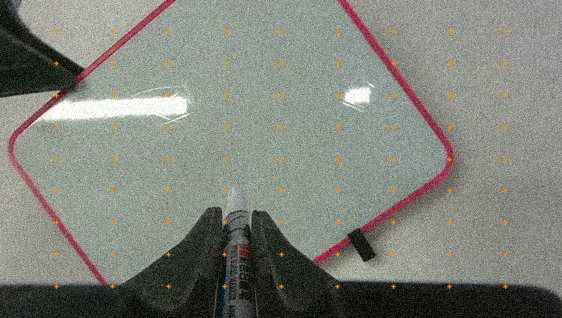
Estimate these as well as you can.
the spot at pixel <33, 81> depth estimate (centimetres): 34.8
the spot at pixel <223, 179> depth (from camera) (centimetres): 37.4
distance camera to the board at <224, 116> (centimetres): 37.0
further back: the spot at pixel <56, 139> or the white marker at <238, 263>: spot at pixel <56, 139>
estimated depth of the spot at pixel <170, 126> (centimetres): 37.1
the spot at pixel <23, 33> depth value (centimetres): 38.5
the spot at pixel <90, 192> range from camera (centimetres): 37.9
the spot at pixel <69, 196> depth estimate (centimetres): 38.0
